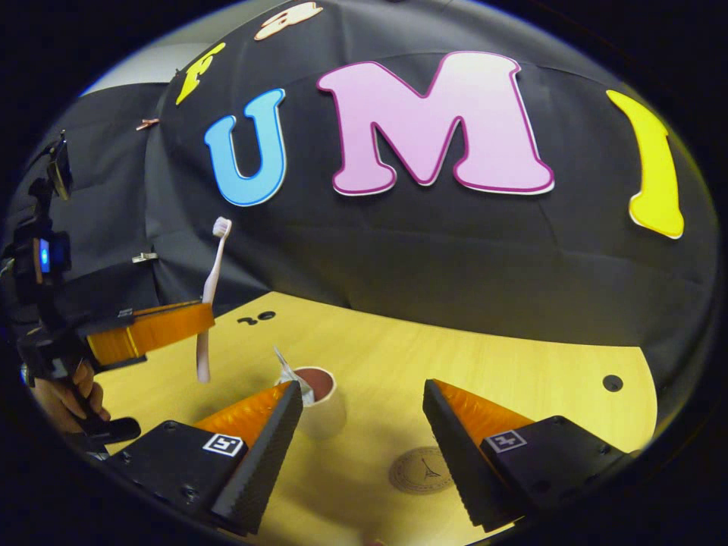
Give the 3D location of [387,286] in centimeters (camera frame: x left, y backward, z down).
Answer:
(-5.0, -52.2, 3.2)

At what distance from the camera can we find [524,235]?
1.064 ft

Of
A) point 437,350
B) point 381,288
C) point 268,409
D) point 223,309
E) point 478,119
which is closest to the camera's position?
point 268,409

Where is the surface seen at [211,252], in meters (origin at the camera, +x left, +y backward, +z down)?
(0.523, -0.724, -0.083)

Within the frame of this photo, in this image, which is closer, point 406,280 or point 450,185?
point 450,185

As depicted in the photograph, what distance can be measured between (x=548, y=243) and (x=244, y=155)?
67.4cm

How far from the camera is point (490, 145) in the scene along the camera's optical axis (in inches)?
10.90

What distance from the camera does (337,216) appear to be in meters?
0.470

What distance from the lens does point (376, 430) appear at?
271 mm

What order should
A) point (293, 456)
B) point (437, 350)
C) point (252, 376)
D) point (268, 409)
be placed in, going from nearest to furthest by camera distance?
point (268, 409) < point (293, 456) < point (252, 376) < point (437, 350)

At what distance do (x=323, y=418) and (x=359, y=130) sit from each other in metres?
0.484

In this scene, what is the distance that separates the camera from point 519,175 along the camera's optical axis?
27.9 cm

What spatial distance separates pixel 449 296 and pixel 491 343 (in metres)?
0.147

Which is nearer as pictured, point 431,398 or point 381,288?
point 431,398

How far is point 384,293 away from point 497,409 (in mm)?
449

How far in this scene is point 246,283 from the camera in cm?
76.3

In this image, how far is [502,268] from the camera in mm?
373

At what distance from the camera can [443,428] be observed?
0.309 ft

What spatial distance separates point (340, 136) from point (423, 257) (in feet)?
0.953

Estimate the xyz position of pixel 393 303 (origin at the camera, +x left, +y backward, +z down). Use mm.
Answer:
(-68, -543, 78)

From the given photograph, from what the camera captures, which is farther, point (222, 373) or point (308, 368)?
point (222, 373)

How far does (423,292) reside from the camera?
484 mm

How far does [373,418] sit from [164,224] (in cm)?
97.0
